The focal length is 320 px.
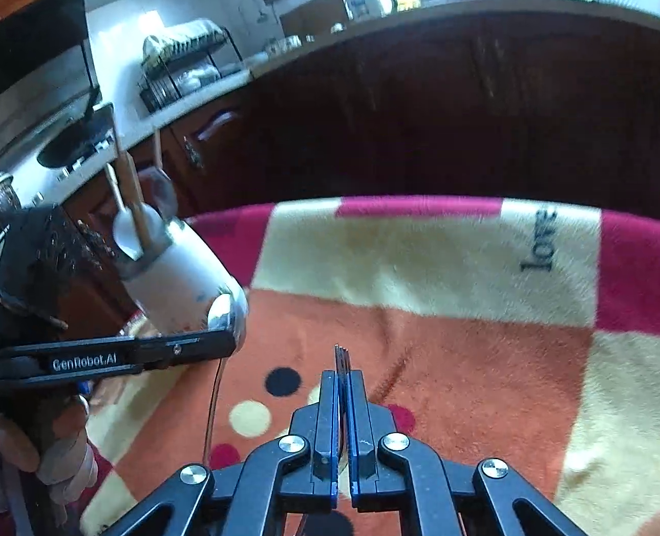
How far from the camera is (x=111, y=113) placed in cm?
80.3

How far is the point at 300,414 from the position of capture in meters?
0.093

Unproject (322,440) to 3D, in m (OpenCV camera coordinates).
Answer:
(-0.002, 0.047, 0.077)

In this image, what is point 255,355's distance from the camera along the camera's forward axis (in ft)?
0.919

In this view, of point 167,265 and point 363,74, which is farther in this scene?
point 363,74

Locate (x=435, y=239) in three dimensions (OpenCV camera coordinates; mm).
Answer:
(87, -25, 251)

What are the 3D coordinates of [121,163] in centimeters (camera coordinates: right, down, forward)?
(-17.1, -9.1, 20.9)

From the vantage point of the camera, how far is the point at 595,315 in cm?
15.7

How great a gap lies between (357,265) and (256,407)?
6.06 inches

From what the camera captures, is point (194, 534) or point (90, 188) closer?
point (194, 534)

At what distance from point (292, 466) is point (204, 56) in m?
1.856

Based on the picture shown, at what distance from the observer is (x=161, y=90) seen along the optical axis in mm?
1155

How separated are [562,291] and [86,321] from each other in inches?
39.10

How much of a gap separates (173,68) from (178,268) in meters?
1.414

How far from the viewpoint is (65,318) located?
0.629 meters

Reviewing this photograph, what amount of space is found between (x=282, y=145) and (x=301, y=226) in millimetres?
960

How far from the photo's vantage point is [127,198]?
8.88 inches

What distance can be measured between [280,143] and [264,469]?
124.6 cm

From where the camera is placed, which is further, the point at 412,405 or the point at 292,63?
the point at 292,63

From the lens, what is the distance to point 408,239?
267 millimetres

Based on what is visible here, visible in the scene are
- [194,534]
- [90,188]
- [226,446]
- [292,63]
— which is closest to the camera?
[194,534]

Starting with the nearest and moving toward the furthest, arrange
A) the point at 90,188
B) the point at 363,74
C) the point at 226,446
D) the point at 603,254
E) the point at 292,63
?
1. the point at 603,254
2. the point at 226,446
3. the point at 90,188
4. the point at 363,74
5. the point at 292,63

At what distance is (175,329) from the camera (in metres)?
0.283
